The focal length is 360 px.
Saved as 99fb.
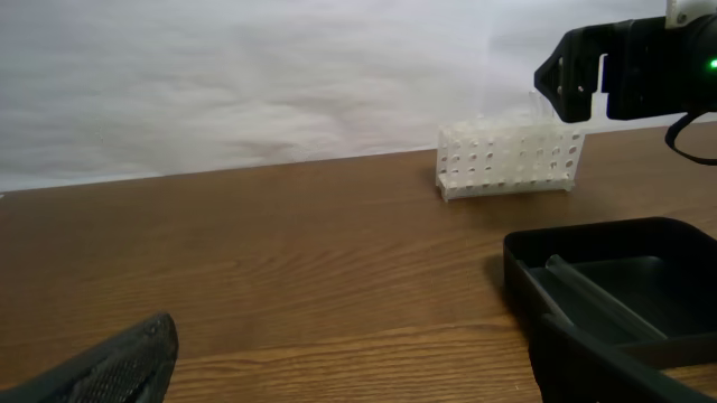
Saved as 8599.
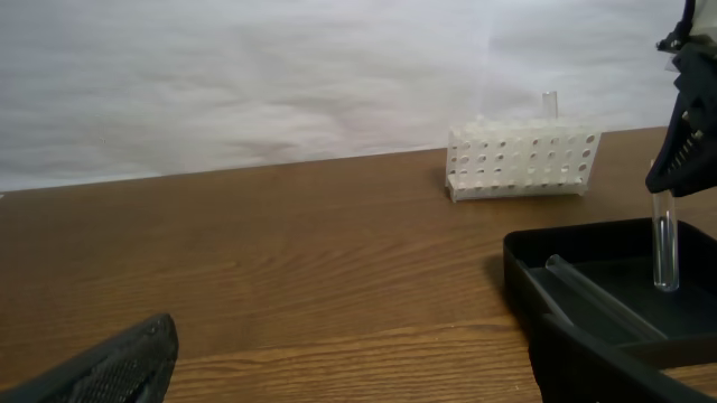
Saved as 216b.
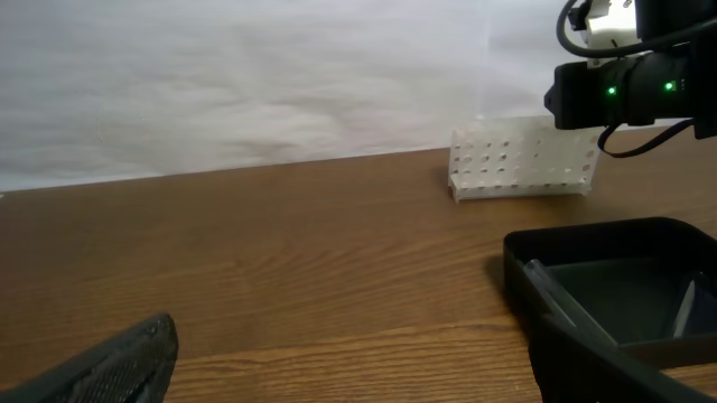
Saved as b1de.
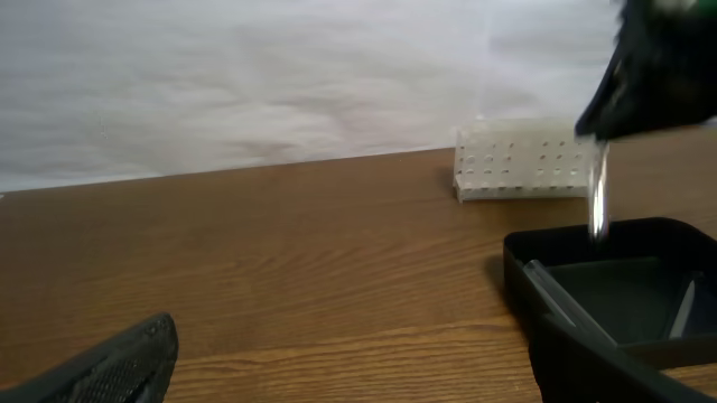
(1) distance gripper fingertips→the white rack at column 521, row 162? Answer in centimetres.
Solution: 43.9 cm
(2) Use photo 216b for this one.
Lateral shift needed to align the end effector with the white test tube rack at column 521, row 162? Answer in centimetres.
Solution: right: 19.6 cm
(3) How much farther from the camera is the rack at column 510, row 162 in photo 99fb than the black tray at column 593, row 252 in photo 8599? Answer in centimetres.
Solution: 10.9 cm
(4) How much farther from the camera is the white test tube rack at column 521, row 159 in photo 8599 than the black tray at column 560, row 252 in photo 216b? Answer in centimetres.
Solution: 11.0 cm
